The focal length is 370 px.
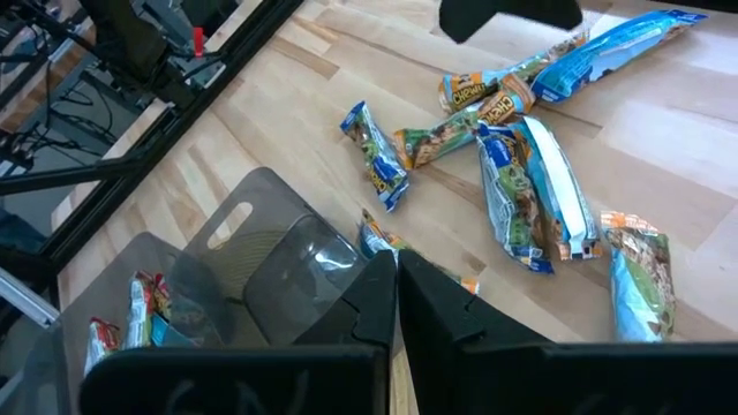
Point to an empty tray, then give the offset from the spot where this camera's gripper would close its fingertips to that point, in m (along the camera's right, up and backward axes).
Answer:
(260,249), offset (-0.121, -0.028, -0.280)

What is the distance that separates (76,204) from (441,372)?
0.826 m

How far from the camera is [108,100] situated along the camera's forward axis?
2.079 meters

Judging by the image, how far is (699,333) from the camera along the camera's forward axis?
0.218 meters

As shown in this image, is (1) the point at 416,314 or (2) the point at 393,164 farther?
(2) the point at 393,164

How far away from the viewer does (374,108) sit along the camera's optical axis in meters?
0.430

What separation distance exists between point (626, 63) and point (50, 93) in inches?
64.85

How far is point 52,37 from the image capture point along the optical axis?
1.322 meters

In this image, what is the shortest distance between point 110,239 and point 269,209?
0.379 meters

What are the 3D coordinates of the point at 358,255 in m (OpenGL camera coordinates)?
(-0.008, -0.046, -0.345)

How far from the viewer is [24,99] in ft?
4.121

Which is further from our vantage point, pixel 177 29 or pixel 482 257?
pixel 177 29

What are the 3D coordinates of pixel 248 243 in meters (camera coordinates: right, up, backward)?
(-0.119, -0.039, -0.379)

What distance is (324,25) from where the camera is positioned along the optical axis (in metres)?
0.559

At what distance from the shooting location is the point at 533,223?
0.269 metres

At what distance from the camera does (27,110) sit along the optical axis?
4.178 ft

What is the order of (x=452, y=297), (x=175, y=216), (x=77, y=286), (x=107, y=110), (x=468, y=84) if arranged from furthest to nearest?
(x=107, y=110) > (x=77, y=286) > (x=175, y=216) > (x=468, y=84) > (x=452, y=297)

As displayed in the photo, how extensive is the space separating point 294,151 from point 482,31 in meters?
0.253
